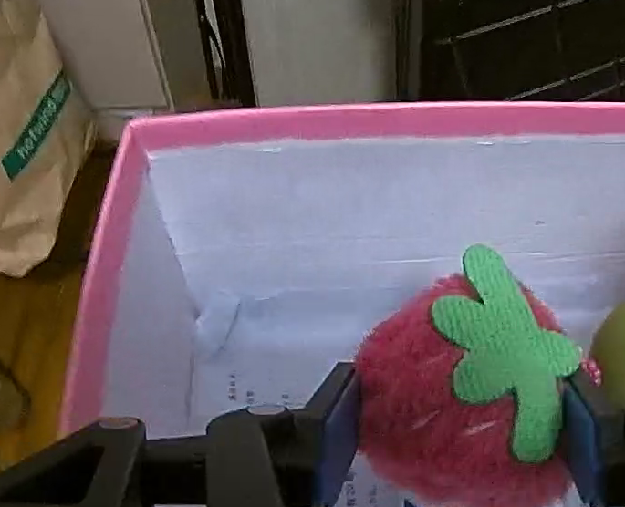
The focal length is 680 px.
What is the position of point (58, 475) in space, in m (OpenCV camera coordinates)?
(-0.037, 0.031, 0.089)

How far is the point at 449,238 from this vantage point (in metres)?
0.217

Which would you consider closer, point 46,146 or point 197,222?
point 197,222

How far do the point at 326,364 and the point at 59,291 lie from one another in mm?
933

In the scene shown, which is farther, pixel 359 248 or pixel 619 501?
pixel 359 248

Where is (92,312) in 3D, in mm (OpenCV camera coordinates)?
(-50, 13, 147)

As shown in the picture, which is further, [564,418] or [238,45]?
[238,45]

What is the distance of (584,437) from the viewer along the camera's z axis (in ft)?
0.376

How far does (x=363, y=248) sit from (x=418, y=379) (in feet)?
0.267

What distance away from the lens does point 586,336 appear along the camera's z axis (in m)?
0.244

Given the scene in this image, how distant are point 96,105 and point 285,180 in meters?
1.077

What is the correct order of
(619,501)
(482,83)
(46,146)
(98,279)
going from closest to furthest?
(619,501), (98,279), (482,83), (46,146)

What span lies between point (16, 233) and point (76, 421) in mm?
832

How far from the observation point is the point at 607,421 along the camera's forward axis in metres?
0.112

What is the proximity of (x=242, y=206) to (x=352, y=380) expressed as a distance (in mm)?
77

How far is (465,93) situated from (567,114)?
0.618m

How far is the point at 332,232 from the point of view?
216 mm

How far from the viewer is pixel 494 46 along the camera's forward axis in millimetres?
712

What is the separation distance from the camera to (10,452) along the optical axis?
3.045 ft

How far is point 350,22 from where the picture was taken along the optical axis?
3.073ft

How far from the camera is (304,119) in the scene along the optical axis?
18.0 cm

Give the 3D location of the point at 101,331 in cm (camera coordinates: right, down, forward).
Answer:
(-4.9, 1.8, 15.1)

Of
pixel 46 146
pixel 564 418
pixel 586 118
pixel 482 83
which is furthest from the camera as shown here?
pixel 46 146
